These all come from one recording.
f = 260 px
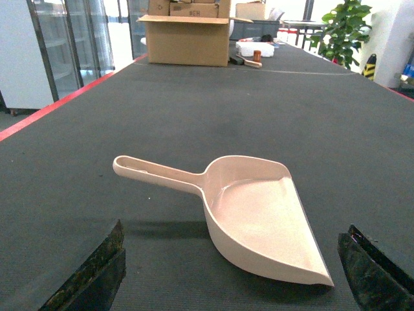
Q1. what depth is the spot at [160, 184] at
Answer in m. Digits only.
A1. 0.35

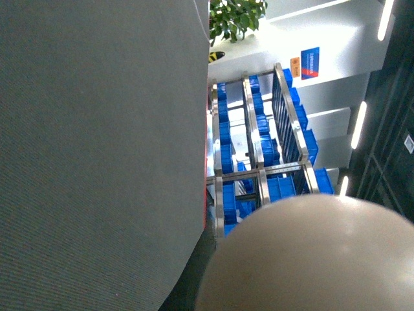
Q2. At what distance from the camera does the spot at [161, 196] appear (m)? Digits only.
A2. 0.45

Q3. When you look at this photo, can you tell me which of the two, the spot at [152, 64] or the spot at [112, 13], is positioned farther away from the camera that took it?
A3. spot at [152, 64]

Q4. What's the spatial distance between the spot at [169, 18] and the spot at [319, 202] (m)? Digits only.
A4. 0.76

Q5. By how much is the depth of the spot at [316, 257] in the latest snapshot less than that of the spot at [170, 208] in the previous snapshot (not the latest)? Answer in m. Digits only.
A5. 0.34

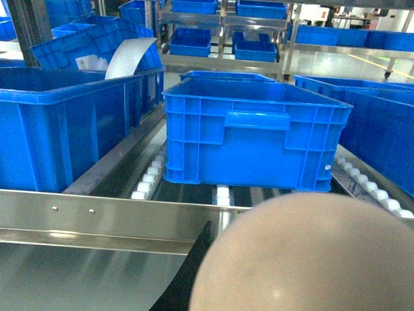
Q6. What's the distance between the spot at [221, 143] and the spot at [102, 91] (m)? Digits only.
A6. 0.27

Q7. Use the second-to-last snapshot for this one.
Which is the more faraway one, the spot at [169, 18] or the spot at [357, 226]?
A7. spot at [169, 18]

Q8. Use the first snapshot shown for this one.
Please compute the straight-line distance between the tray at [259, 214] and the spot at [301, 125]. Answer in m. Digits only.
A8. 0.41

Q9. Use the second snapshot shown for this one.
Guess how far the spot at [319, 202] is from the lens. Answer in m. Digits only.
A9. 0.10

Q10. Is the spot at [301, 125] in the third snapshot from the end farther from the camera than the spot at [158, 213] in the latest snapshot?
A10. Yes

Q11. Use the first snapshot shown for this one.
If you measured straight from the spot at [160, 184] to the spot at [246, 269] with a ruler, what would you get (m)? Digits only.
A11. 0.16

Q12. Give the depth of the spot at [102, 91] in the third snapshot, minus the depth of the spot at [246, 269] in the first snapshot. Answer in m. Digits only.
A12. 0.21

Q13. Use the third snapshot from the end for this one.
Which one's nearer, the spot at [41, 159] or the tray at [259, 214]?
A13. tray at [259, 214]

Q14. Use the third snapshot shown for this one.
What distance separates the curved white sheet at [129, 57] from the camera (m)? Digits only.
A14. 0.78

